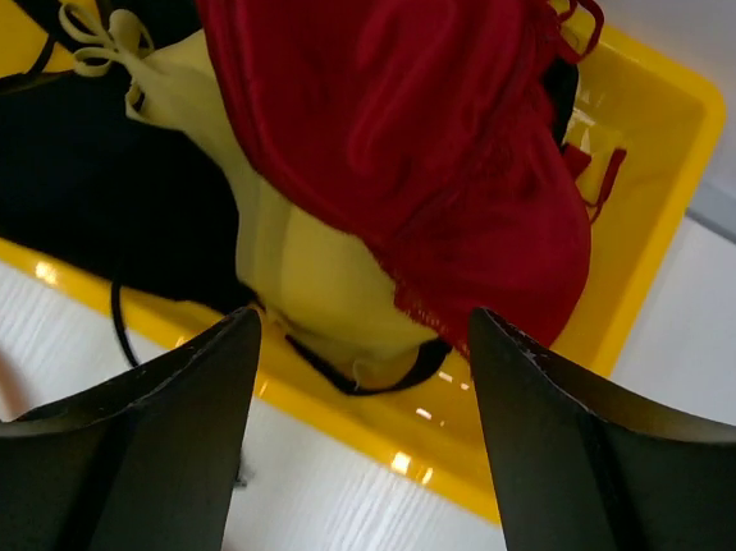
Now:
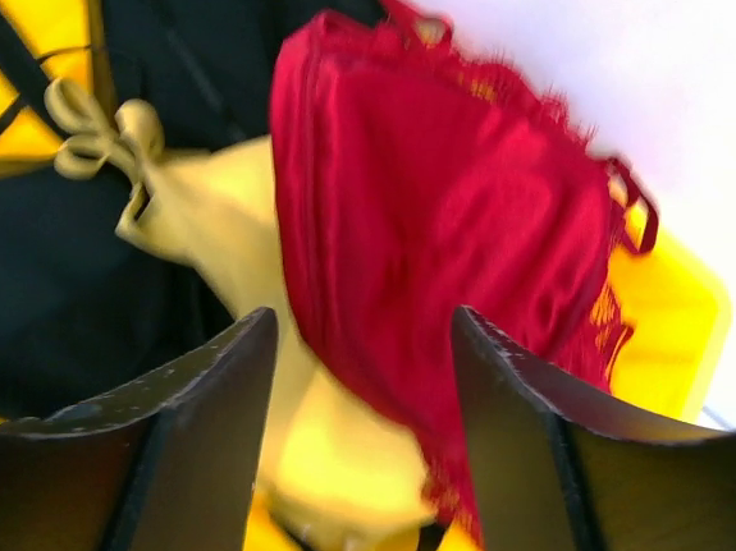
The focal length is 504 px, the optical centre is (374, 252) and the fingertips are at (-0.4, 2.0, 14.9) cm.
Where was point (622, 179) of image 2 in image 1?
out of view
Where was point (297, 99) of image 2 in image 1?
out of view
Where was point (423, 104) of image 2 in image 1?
out of view
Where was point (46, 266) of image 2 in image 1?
[80, 146]
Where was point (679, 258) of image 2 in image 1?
[664, 74]
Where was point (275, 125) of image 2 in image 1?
out of view
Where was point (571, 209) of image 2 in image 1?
[486, 17]
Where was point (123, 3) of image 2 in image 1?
out of view
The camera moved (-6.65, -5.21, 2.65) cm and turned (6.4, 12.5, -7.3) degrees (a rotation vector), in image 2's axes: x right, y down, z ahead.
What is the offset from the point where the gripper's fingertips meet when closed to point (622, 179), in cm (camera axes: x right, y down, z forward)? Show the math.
In image 1: out of view, so can't triangulate
Depth ~ 23.3 cm
Right of the camera = (x - centre x) * depth / focal length = (622 - 374) * 23.3 / 504 = 11.5 cm
Down from the camera = (y - centre y) * depth / focal length = (179 - 252) * 23.3 / 504 = -3.4 cm
Offset = (right, down, depth) - fingertips = (11.5, -3.4, 23.3) - (-0.4, 2.0, 14.9) = (11.9, -5.4, 8.4) cm
Would closing now pinch that exact spot? no
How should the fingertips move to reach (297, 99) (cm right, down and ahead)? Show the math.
In image 1: out of view, so can't triangulate
Depth ~ 15.7 cm
Right of the camera = (x - centre x) * depth / focal length = (297 - 374) * 15.7 / 504 = -2.4 cm
Down from the camera = (y - centre y) * depth / focal length = (99 - 252) * 15.7 / 504 = -4.8 cm
Offset = (right, down, depth) - fingertips = (-2.4, -4.8, 15.7) - (-0.4, 2.0, 14.9) = (-2.0, -6.8, 0.8) cm
Would closing now pinch that exact spot? no
